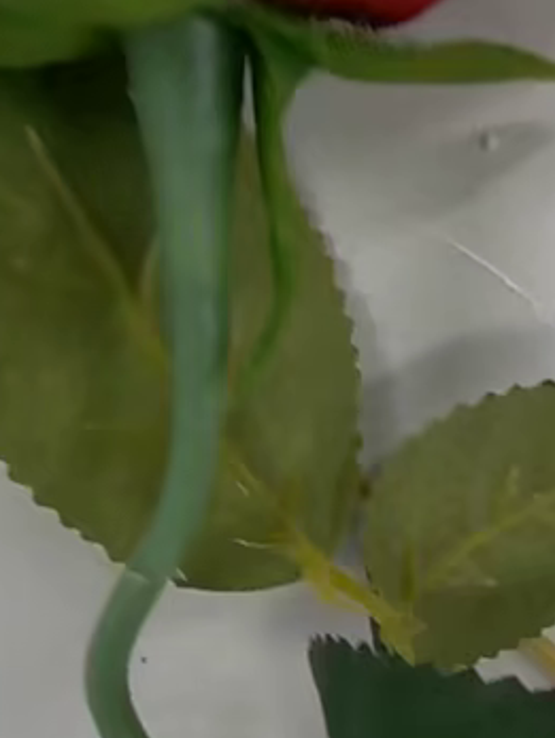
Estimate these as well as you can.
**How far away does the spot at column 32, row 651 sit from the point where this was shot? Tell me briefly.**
Roughly 11.7 centimetres from the viewpoint.

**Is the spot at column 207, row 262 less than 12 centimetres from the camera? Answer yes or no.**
Yes

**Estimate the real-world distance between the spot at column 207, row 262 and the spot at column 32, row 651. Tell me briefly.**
About 7.6 centimetres, straight-line.

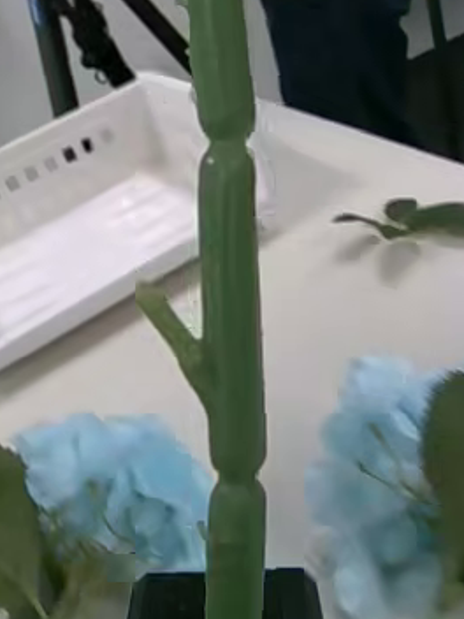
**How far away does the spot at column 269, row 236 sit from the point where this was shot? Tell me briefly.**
Roughly 66.5 centimetres from the viewpoint.

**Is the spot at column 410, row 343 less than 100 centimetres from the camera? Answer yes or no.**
Yes

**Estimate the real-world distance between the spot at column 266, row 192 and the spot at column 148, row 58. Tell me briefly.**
About 169.8 centimetres, straight-line.

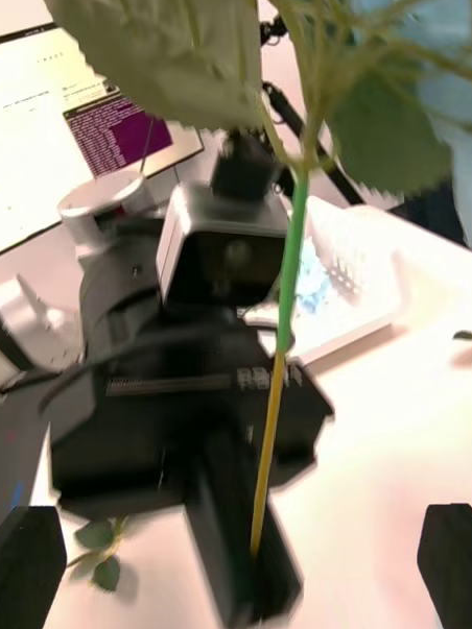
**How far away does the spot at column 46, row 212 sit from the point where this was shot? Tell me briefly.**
Roughly 157.8 centimetres from the viewpoint.

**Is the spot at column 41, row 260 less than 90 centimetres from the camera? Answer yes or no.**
No

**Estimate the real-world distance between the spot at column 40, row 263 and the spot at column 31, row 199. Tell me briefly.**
About 60.6 centimetres, straight-line.

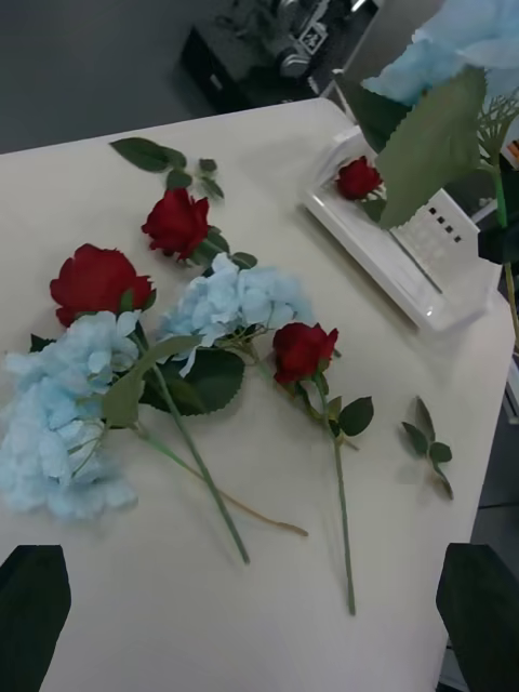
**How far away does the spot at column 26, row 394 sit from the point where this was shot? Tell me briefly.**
Roughly 28.3 centimetres from the viewpoint.

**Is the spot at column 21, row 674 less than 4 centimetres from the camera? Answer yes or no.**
No

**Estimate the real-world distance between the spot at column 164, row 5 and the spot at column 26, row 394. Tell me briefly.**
About 288.3 centimetres, straight-line.

